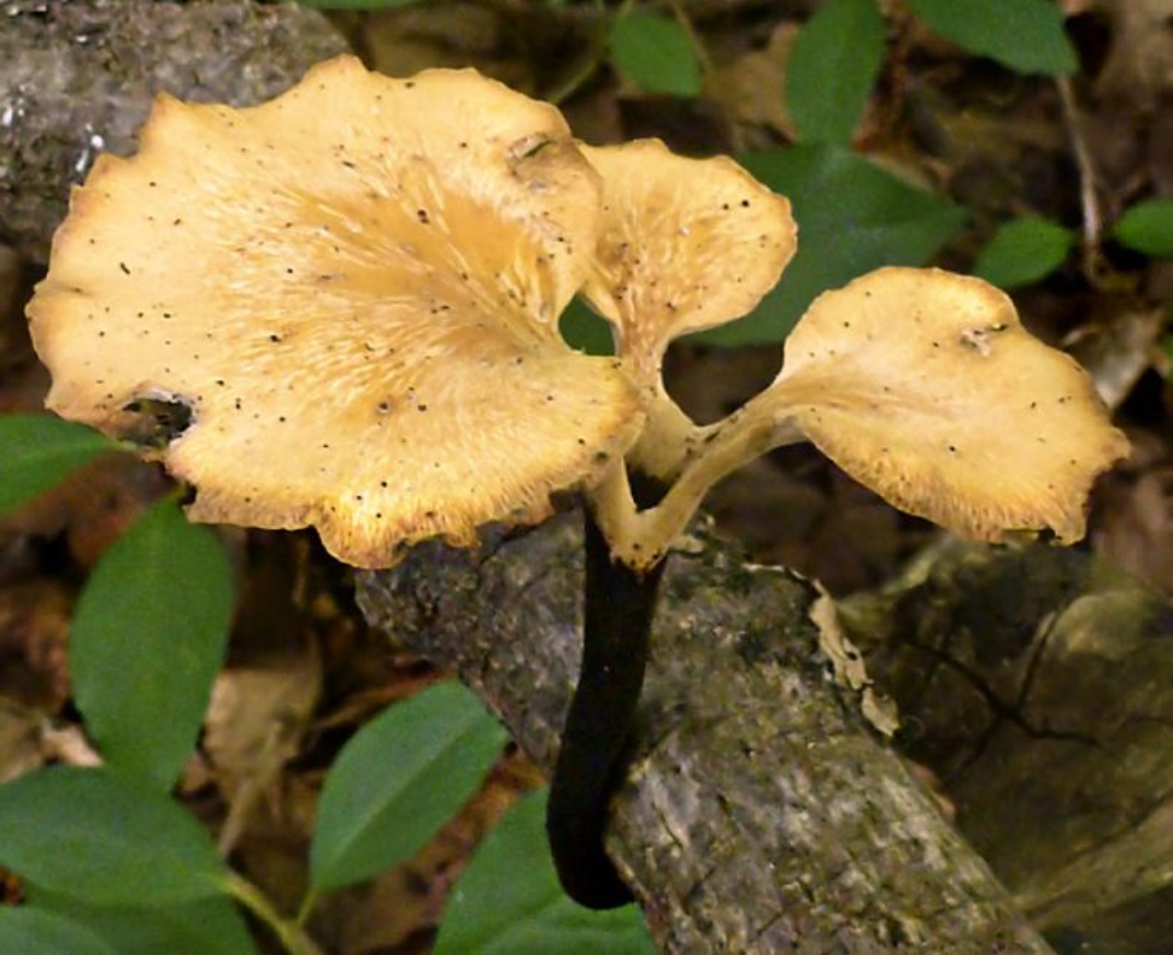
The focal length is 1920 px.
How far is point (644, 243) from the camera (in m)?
0.24
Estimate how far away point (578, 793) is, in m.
0.25
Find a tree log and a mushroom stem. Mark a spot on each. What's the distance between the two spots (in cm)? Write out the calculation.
Tree log: pixel (716, 753), depth ~ 25.5 cm
Mushroom stem: pixel (600, 722), depth ~ 24.4 cm
Gap across the image ~ 1.6 cm
Depth gap = 25.5 - 24.4 = 1.1 cm
Straight-line distance = sqrt(gap across the image**2 + depth gap**2) = sqrt(1.6**2 + 1.1**2) = 1.9 cm
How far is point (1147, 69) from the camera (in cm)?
45.2
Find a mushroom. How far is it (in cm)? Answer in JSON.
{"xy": [346, 309], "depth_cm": 21.8}
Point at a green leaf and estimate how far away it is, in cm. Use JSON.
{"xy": [153, 644], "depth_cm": 30.4}
